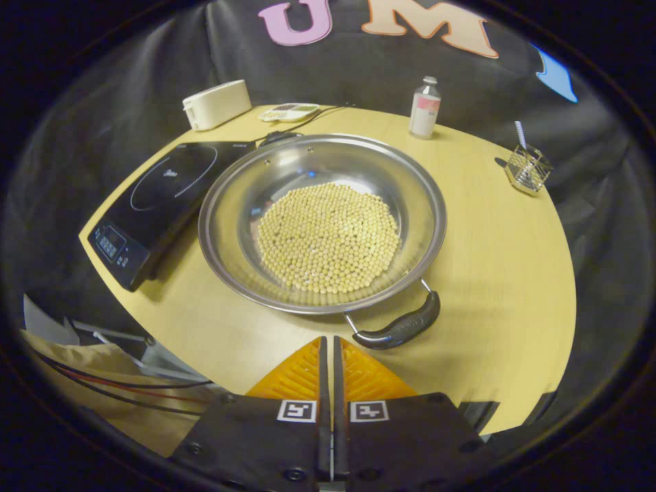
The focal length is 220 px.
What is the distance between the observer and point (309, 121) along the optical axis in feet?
1.698

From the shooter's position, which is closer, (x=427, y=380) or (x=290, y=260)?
(x=427, y=380)

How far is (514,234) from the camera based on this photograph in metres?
0.262

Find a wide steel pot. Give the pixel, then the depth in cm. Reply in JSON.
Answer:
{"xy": [231, 216], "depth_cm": 24.5}

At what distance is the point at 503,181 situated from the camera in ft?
1.136

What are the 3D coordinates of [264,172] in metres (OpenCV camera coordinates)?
(-0.089, -0.117, 0.283)

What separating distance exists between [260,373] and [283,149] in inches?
12.40

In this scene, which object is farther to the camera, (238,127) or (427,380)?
(238,127)

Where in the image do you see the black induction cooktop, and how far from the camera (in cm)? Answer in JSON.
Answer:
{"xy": [164, 195], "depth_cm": 25.9}

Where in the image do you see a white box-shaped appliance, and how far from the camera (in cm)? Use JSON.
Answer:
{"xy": [216, 104], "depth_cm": 46.9}

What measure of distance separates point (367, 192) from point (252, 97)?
2.505ft

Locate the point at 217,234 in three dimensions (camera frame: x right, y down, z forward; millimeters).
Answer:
(-119, -15, 215)

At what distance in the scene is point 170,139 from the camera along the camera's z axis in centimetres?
54.9

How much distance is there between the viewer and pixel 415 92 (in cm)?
35.6

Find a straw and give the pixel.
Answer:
(528,168)

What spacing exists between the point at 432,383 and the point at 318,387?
15.4 centimetres

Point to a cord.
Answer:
(329,109)

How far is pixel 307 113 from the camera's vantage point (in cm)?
52.0

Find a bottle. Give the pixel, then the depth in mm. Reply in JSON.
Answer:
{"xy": [424, 107], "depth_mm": 365}

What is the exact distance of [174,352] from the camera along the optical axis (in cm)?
17.7

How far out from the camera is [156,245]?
21.0cm

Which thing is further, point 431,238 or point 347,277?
point 347,277

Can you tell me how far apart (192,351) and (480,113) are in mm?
870
